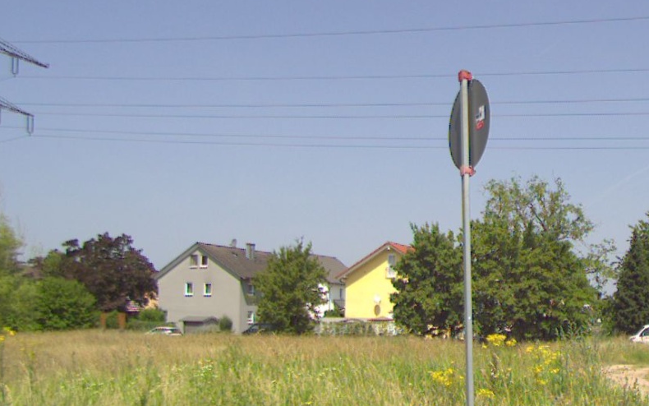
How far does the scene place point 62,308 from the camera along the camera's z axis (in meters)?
69.3

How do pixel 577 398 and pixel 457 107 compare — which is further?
pixel 577 398

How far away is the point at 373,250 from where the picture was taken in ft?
265

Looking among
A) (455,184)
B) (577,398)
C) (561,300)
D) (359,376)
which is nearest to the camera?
(455,184)

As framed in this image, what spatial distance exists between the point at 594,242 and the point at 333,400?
72015 millimetres

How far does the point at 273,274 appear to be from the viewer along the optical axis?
65947 millimetres

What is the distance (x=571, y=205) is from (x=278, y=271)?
27342 millimetres

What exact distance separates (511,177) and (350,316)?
798 inches

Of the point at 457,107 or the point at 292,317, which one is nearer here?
the point at 457,107

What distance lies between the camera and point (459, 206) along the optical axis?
17.8 ft

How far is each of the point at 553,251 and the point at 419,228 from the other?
9800 mm

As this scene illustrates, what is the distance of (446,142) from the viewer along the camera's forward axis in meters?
5.63

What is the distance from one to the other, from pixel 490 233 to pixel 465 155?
51.6m

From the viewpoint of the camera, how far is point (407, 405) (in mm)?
6326

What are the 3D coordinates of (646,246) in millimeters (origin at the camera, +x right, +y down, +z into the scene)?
(29517, 3493, 71037)

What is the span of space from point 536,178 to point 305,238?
2407 centimetres

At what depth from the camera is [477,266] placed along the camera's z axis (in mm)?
60566

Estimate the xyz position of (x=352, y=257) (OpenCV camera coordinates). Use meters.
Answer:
(2.90, 5.08, 80.75)

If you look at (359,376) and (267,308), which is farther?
(267,308)

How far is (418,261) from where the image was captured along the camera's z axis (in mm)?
56450

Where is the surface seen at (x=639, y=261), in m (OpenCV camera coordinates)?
(26.93, 4.54, 66.13)

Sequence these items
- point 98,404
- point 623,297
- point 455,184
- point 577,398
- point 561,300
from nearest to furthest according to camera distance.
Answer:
point 455,184 < point 98,404 < point 577,398 < point 561,300 < point 623,297

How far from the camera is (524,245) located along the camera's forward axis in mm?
55034
